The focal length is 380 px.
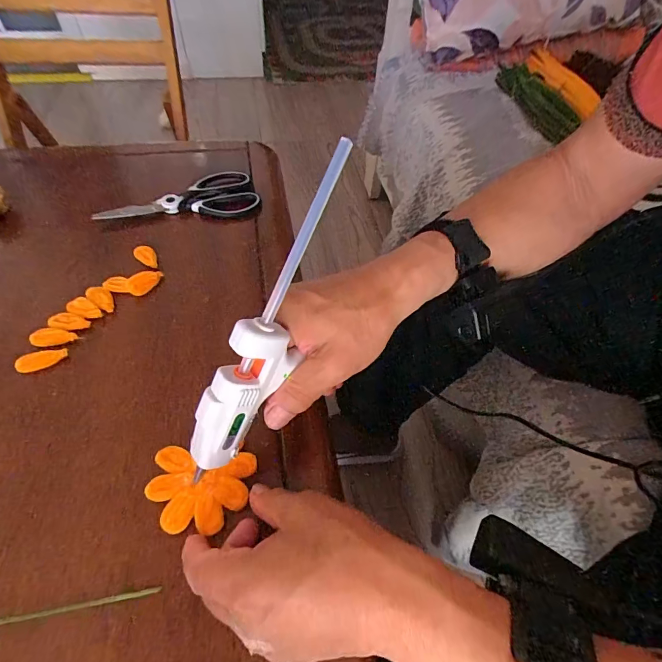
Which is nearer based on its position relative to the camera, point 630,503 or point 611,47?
point 630,503

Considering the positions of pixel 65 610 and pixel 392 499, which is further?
pixel 392 499

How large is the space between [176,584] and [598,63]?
1.178 m

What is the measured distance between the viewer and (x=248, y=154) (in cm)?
58.3

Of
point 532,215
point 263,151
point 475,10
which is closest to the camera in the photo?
point 532,215

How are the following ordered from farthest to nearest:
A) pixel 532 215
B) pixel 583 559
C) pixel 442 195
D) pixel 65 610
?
pixel 442 195 > pixel 583 559 > pixel 532 215 > pixel 65 610

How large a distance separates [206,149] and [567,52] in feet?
2.580

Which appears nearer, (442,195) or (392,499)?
(442,195)

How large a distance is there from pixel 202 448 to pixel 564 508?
41.6 centimetres

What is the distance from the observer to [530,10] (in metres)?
0.748

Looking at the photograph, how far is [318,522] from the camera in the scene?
22.2 centimetres

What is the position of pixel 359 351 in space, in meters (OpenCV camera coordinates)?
(0.020, 0.014, 0.267)

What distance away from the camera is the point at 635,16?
32.13 inches

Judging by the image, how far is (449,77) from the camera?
2.512ft

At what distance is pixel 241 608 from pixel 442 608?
0.332ft

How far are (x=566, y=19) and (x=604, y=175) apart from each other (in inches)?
28.63

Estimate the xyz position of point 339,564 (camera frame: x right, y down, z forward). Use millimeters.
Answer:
(4, 122, 200)

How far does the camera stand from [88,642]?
0.243 meters

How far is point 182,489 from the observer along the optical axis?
0.951 feet

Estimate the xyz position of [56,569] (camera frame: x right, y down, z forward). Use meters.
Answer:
(-0.191, 0.166, 0.266)

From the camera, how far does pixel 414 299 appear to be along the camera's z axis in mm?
284

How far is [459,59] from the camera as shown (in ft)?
2.485

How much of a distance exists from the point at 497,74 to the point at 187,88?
0.792 m
